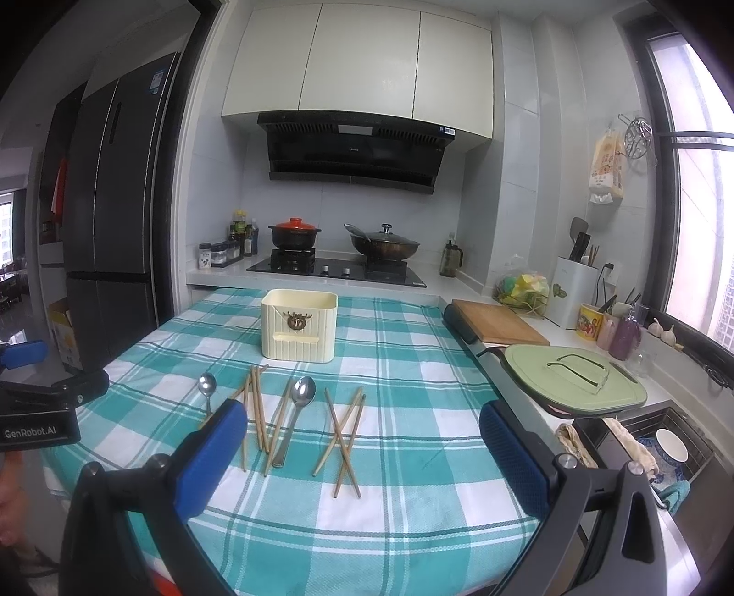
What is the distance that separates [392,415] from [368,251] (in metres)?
0.89

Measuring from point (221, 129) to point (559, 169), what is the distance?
4.958 ft

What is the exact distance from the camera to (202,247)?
3.389 feet

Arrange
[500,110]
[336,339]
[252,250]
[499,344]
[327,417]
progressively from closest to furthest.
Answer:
[327,417] → [499,344] → [336,339] → [500,110] → [252,250]

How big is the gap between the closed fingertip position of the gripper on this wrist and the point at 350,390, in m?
0.41

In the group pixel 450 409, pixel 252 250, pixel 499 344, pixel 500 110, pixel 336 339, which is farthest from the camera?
pixel 252 250

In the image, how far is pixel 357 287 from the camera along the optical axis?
1058mm

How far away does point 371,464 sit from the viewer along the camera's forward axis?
359 mm

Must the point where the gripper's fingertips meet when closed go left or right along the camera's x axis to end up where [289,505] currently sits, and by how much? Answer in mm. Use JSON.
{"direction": "left", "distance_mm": 87}

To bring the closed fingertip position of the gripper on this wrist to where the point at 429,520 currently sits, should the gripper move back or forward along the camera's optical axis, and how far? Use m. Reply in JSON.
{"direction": "forward", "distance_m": 0.139}

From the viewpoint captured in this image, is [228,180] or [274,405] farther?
[228,180]

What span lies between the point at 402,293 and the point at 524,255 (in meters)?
0.59

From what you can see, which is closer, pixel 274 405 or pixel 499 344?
pixel 274 405

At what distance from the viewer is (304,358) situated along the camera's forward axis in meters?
0.60

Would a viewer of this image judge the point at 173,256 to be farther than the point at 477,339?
Yes

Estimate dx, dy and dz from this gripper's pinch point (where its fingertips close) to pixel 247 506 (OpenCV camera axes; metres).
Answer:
(-0.135, 0.186, 0.127)

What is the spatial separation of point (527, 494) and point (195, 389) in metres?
0.54

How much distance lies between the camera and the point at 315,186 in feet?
4.75

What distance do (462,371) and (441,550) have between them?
45.8 centimetres

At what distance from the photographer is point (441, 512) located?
279mm

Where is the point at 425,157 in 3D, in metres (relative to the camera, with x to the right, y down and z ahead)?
(0.321, -0.800, 1.230)

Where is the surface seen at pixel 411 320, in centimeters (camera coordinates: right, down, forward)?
(16.2, 1.2, 92.0)

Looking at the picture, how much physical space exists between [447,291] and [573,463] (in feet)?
3.73

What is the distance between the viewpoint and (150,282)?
957 mm

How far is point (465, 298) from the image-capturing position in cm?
106.7

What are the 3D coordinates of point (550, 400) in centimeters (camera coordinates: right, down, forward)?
(32.8, 14.4, 39.6)

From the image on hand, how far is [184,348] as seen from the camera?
0.57m
